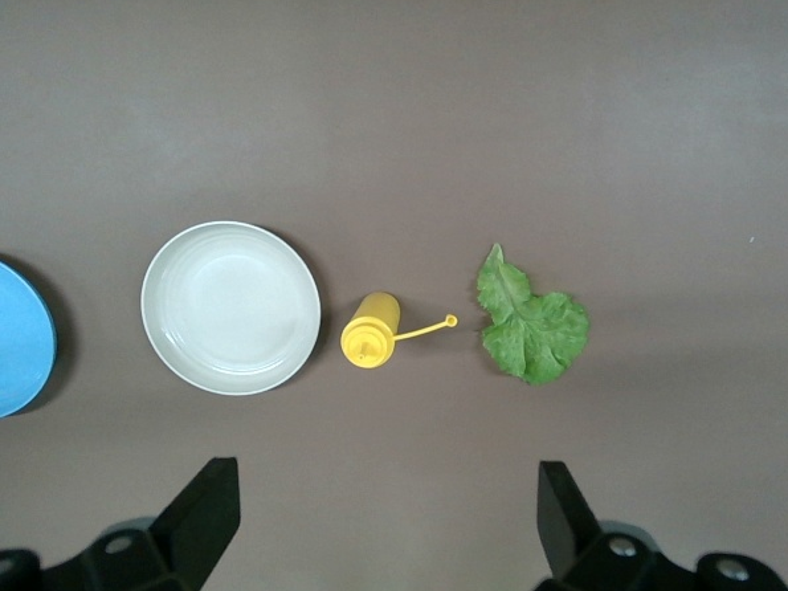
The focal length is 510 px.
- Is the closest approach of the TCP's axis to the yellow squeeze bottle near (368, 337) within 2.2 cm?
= no
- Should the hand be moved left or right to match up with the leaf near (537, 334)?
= right
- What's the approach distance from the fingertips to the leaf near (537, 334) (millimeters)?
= 419
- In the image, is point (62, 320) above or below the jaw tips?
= above
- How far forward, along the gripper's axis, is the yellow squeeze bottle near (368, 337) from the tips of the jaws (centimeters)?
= 28.1
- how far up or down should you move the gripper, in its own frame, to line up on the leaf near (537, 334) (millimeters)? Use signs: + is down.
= 43
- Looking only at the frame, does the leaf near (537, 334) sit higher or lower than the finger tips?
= higher
